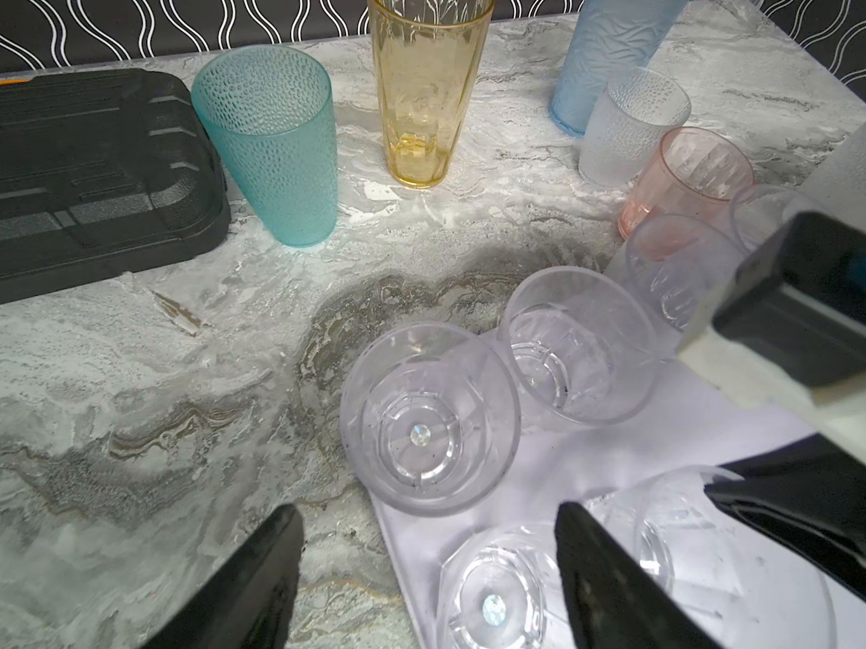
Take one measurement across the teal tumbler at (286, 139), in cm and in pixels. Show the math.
True span ≈ 7.1 cm
Opposite edges: (228, 170), (333, 115)
Apparent span = √((333 − 228)² + (170 − 115)²) = 119 px
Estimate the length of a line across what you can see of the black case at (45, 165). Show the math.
True span ≈ 14.3 cm
Opposite edges: (26, 82), (73, 285)
Apparent span = √((73 − 26)² + (285 − 82)²) = 208 px
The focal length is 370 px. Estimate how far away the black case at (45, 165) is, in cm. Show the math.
Depth = focal length × true span / apparent span = 370 × 14.3 / 208 = 25.4 cm
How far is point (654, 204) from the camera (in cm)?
30.1
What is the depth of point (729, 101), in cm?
45.3
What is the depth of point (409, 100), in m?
0.27
